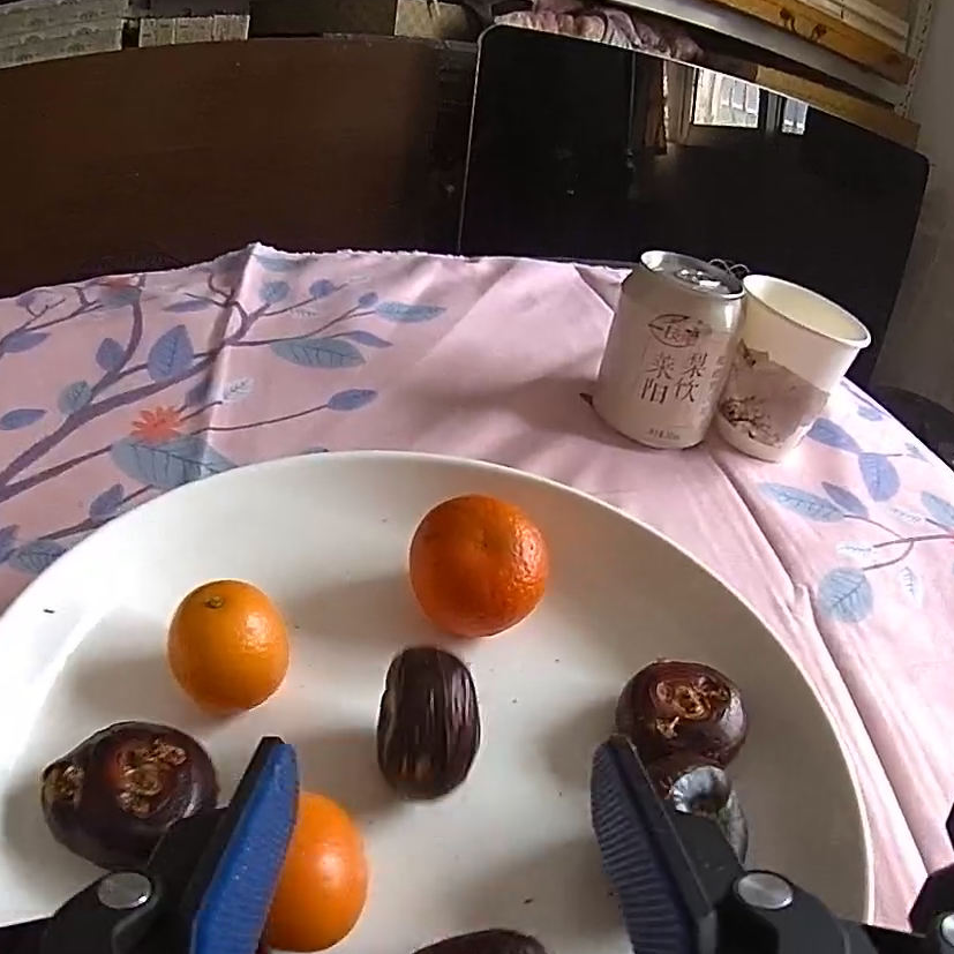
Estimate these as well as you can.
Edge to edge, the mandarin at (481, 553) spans 0.044 m.
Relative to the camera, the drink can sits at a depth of 0.297 m.
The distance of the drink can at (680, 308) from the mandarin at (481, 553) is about 0.172 m.
